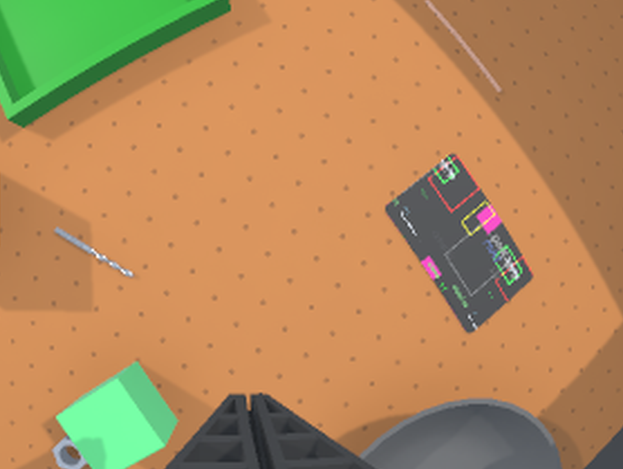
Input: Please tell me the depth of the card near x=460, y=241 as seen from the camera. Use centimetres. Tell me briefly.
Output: The camera sees the card near x=460, y=241 at a depth of 26 cm.
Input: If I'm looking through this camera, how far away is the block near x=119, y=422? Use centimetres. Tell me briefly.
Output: The block near x=119, y=422 sits 20 cm from the camera.
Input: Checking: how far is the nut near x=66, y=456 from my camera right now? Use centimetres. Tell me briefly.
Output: The camera sees the nut near x=66, y=456 at a depth of 23 cm.
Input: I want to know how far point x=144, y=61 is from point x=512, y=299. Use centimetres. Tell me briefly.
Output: Taking depth into account, point x=144, y=61 and point x=512, y=299 are 25 cm apart.
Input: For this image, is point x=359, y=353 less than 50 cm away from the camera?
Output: yes
